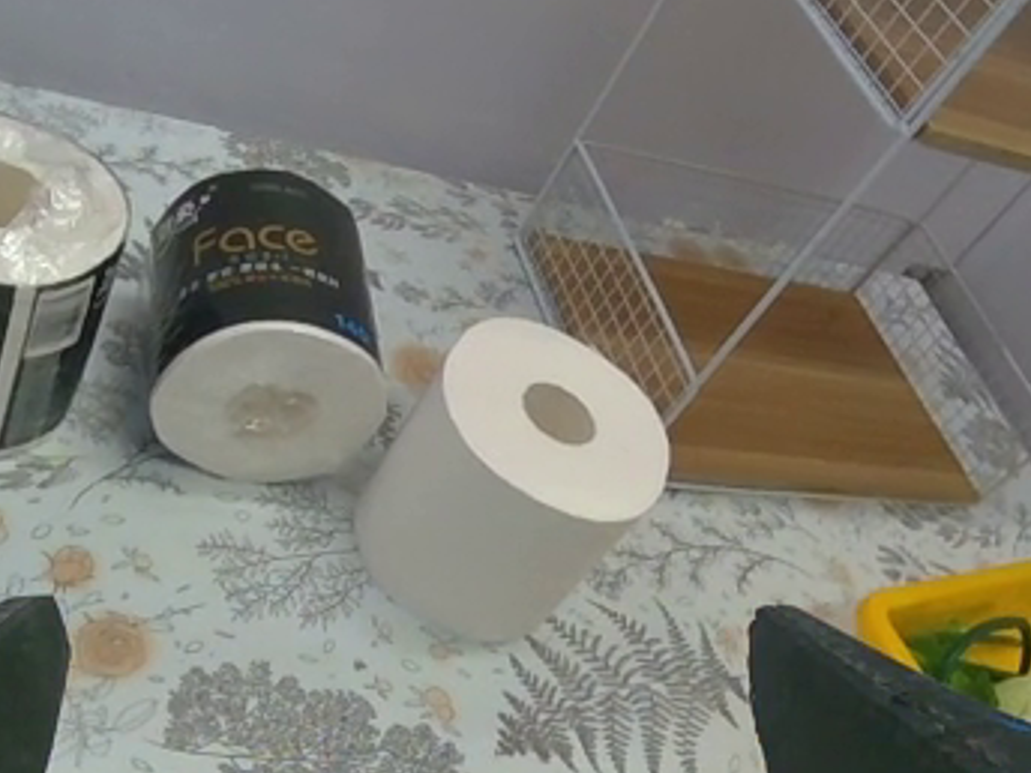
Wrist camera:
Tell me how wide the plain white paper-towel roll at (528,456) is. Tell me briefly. It's about 10.1 cm across.
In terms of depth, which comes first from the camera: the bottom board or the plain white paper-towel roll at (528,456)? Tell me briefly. It's the plain white paper-towel roll.
